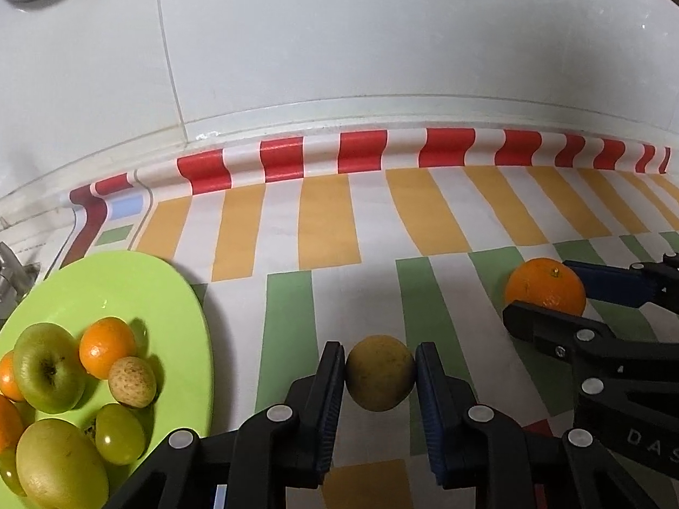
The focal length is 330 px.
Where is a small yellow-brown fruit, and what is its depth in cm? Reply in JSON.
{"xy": [378, 372], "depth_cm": 11.0}
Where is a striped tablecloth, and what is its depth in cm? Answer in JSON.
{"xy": [328, 223], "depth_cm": 22.7}
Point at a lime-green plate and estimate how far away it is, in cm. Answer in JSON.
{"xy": [150, 289], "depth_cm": 16.3}
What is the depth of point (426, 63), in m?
0.236
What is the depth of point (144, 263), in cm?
17.4
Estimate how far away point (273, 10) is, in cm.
18.3
